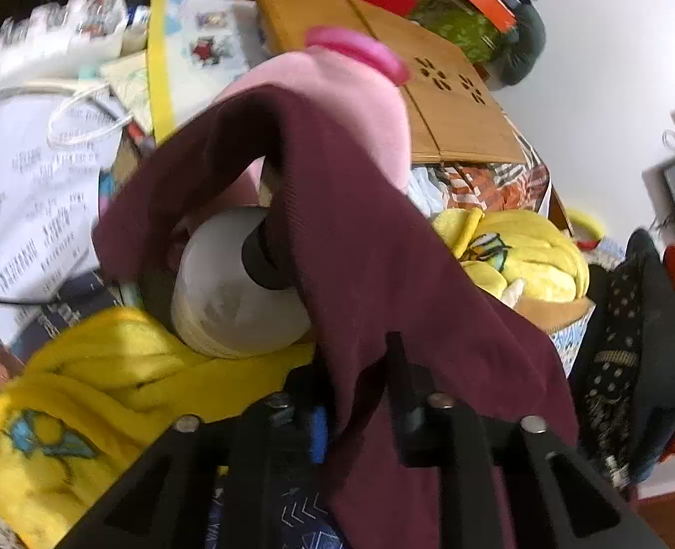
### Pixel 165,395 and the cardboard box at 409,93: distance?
39.5 cm

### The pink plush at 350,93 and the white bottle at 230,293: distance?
16.2 cm

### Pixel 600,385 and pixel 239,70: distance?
53.8 cm

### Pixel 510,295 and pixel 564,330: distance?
6.3 cm

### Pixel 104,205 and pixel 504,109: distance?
162.9 cm

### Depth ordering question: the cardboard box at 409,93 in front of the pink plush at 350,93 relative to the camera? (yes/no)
no

